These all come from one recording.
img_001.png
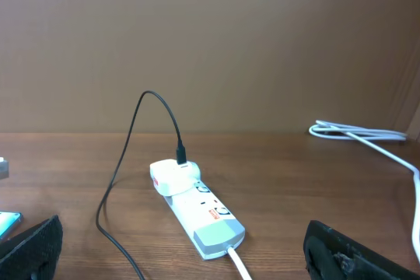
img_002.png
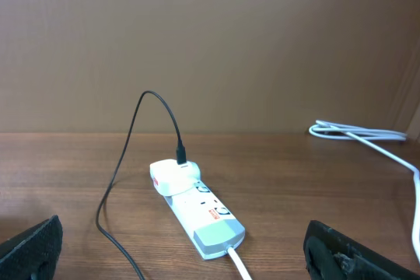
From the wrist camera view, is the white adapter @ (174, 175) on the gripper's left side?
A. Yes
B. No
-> A
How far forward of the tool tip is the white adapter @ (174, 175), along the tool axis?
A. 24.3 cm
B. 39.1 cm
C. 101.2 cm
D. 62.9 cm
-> A
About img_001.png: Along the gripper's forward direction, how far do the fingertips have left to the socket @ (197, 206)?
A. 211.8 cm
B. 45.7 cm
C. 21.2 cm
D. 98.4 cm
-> C
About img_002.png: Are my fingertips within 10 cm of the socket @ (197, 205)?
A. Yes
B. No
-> B
